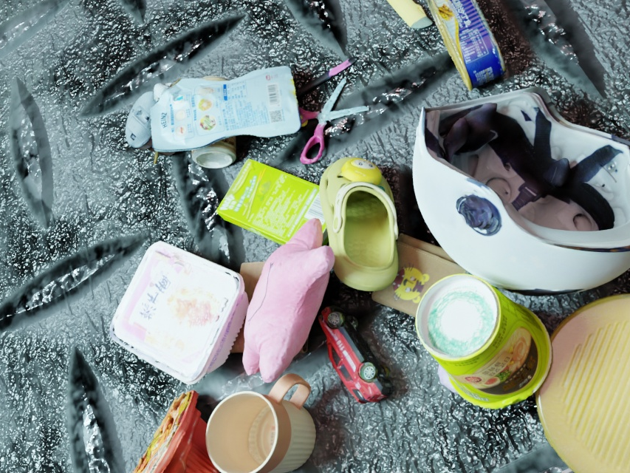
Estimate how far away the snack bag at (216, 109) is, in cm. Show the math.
Edge pixels: (150, 121), (297, 99)
Real size ≈ 19.3 cm
Size in the image = √((297 − 150)² + (121 − 99)²) = 149 px
Focal length ≈ 680 px
Distance from the camera = focal length × real size ÷ size in the image = 680 × 19.3 ÷ 149 = 88.1 cm
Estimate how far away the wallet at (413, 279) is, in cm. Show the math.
Edge pixels: (436, 246), (405, 313)
Real size ≈ 8.5 cm
Size in the image = √((436 − 405)² + (313 − 246)²) = 74 px
Distance from the camera = focal length × real size ÷ size in the image = 680 × 8.5 ÷ 74 = 78.1 cm
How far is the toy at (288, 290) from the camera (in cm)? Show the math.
Edge pixels: (319, 222), (261, 378)
Real size ≈ 18.6 cm
Size in the image = √((319 − 261)² + (378 − 222)²) = 166 px
Distance from the camera = focal length × real size ÷ size in the image = 680 × 18.6 ÷ 166 = 76.2 cm
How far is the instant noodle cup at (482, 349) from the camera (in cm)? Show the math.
Edge pixels: (419, 303), (542, 384)
Real size ≈ 13.9 cm
Size in the image = √((542 − 419)² + (384 − 303)²) = 147 px
Distance from the camera = focal length × real size ÷ size in the image = 680 × 13.9 ÷ 147 = 64.3 cm
